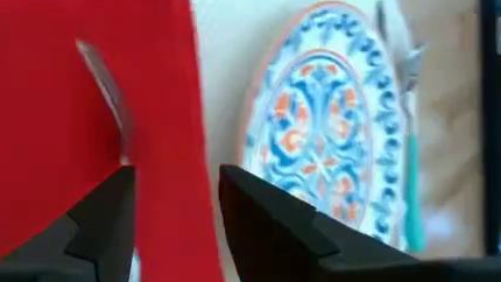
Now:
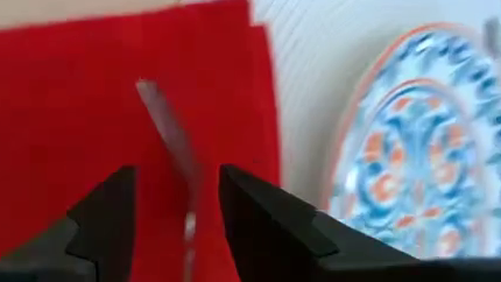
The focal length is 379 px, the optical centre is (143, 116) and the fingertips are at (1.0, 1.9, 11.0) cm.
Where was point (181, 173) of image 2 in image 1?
[117, 124]
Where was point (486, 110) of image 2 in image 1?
[373, 76]
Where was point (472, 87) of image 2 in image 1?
[363, 57]
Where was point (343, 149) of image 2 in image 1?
[255, 107]
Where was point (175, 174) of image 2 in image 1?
[110, 122]
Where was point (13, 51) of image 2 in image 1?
out of view
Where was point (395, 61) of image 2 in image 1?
[298, 32]
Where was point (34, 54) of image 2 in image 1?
out of view
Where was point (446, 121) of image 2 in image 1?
[343, 85]
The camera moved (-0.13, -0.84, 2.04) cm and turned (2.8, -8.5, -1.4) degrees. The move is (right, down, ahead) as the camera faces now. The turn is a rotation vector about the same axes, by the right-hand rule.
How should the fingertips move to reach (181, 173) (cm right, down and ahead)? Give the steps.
Same point in image 1: (117, 124)
Lens distortion: small
Corrected for the turn = (117, 124) rotated by (-2.8, 8.5, 1.4) degrees = (173, 143)
Shift in y = 143 - 173 = -30 px
Pixels from centre = 143 - 116 = 27 px
Depth = (focal length * move down - pixels from centre * move ahead) / shift = (379 * (-0.84) - 27 * 2.04) / (-30) = (-318.36 - 55.08) / (-30) = -373.44 / (-30) = 12.4 cm
Right of the camera = (x - centre x) * depth / focal length = (181 - 143) * 12.4 / 379 = 1.2 cm
Down from the camera = (y - centre y) * depth / focal length = (173 - 116) * 12.4 / 379 = 1.9 cm
Offset = (right, down, depth) - fingertips = (1.2, 1.9, 12.4) - (1.0, 1.9, 11.0) = (0.2, 0.0, 1.4) cm
Between the fingers? maybe
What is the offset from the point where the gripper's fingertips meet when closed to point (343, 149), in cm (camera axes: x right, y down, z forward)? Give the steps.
Same point in image 1: (255, 107)
Lens distortion: small
Corrected for the turn = (255, 107) rotated by (-2.8, 8.5, 1.4) degrees = (319, 129)
Shift in x = 319 - 343 = -24 px
Pixels from centre = 319 - 143 = 176 px
Depth = (focal length * move right - pixels from centre * move ahead) / shift = (379 * (-0.13) - 176 * 2.04) / (-24) = (-49.27 - 359.04) / (-24) = -408.31 / (-24) = 17.0 cm
Right of the camera = (x - centre x) * depth / focal length = (343 - 143) * 17.0 / 379 = 9.0 cm
Down from the camera = (y - centre y) * depth / focal length = (149 - 116) * 17.0 / 379 = 1.5 cm
Offset = (right, down, depth) - fingertips = (9.0, 1.5, 17.0) - (1.0, 1.9, 11.0) = (8.0, -0.4, 6.0) cm
Between the fingers? no
